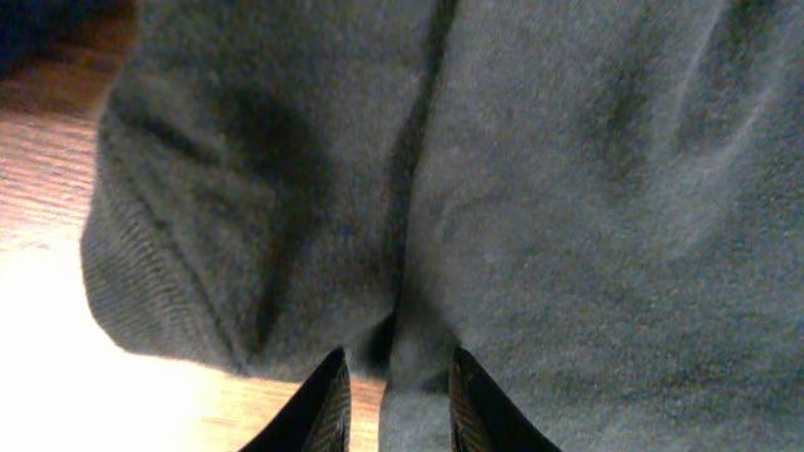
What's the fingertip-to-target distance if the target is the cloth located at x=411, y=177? 5 cm
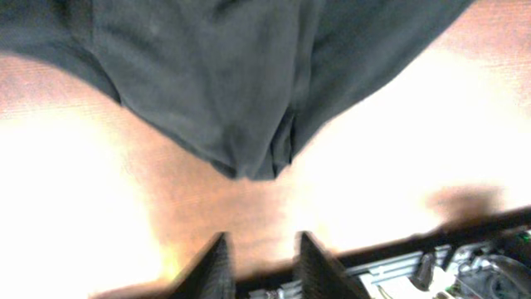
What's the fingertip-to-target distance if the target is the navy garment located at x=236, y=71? 15 cm
